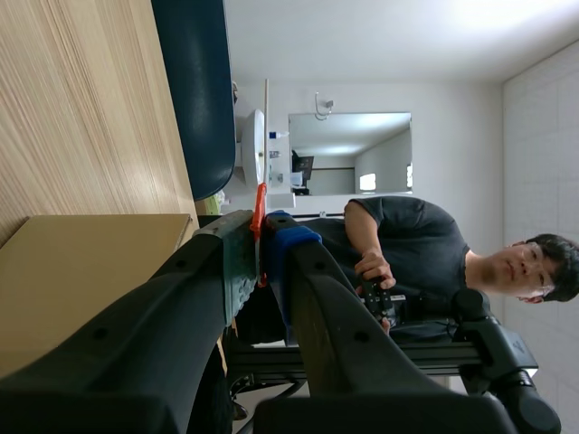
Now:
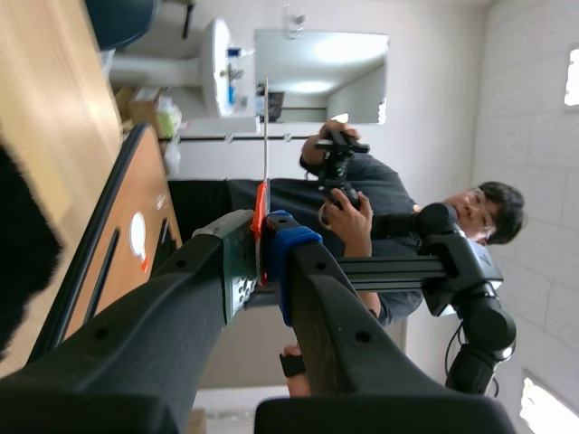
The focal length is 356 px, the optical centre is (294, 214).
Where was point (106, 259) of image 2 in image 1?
hidden
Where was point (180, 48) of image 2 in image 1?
hidden
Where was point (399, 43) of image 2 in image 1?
[422, 117]
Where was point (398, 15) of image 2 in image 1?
[419, 94]
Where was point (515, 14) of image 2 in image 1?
[530, 90]
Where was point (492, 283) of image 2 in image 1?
[527, 371]
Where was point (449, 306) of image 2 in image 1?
[488, 392]
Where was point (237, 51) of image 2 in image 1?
[273, 134]
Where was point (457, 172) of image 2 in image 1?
[489, 235]
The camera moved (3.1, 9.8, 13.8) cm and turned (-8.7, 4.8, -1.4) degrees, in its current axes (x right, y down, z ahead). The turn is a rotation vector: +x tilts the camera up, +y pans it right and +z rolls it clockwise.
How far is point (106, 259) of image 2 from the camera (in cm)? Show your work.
Match in image 1: hidden, so can't triangulate
Depth ≈ 47.0 cm
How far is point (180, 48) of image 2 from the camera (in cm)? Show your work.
Match in image 1: hidden, so can't triangulate
Depth ≈ 223.6 cm
